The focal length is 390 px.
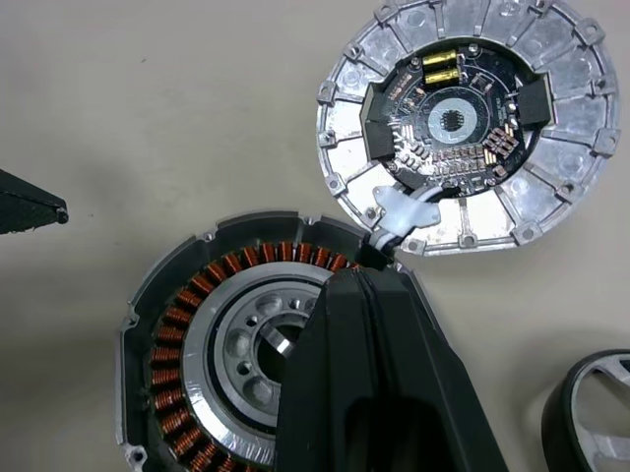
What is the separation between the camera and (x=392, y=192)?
12.5cm

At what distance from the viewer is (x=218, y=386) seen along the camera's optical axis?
100 millimetres

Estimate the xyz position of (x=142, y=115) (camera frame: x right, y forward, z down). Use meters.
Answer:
(-0.079, 0.180, -0.056)

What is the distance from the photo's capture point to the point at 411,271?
121 millimetres

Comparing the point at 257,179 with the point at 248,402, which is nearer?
the point at 248,402

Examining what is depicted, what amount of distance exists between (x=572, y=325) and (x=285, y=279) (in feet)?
0.356

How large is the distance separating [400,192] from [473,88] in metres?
0.041

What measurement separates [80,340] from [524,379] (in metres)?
0.146

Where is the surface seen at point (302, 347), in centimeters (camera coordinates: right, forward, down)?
(-0.1, 6.7, 1.9)

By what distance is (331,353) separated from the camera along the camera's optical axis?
6.3 centimetres

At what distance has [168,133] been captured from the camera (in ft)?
0.576

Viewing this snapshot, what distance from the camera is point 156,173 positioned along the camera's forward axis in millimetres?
162

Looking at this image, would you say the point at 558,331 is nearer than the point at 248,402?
No

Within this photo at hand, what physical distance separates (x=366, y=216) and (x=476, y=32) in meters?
0.066

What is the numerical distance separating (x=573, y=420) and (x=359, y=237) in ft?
0.270

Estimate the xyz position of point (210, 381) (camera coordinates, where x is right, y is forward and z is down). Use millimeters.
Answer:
(-26, 101, 38)

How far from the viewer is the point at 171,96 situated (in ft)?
0.617

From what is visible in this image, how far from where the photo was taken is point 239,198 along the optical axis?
0.161 meters

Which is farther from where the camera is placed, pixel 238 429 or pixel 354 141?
pixel 354 141

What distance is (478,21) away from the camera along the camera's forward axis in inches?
4.70

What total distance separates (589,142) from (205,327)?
0.120m
